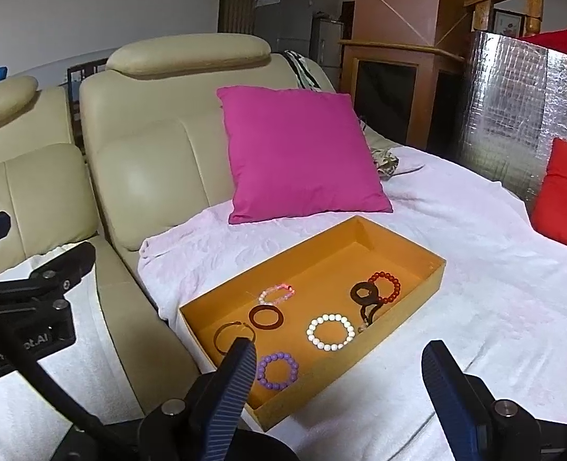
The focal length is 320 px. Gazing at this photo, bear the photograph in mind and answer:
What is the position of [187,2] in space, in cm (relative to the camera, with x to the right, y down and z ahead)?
(-138.4, -298.4, 334.5)

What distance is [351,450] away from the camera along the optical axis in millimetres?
306

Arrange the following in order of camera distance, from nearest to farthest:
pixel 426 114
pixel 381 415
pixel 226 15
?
pixel 381 415
pixel 426 114
pixel 226 15

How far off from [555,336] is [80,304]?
827mm

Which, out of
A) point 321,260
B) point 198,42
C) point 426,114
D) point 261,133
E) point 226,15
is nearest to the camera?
point 321,260

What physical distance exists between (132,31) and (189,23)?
0.775m

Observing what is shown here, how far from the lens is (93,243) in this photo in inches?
28.90

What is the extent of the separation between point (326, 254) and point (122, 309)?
385 millimetres

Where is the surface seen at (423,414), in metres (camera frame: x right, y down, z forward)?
(0.163, 0.223, 0.318)

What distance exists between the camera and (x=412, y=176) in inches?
33.60

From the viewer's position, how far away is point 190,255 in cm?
64.0

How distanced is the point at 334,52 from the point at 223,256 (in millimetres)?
4921

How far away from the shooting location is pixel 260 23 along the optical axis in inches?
157.49

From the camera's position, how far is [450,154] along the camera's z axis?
3.992 ft

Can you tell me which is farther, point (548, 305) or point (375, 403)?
point (548, 305)

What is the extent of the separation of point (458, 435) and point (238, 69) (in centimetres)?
105.7

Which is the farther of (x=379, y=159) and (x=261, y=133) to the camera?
(x=379, y=159)

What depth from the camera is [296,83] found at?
42.37 inches

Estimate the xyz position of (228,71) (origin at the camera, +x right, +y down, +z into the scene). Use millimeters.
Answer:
(-186, -493, 913)

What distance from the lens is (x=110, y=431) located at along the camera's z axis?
7.1 cm

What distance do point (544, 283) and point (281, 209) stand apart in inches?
23.69

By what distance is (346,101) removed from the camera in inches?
34.43

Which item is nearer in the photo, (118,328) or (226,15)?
(118,328)
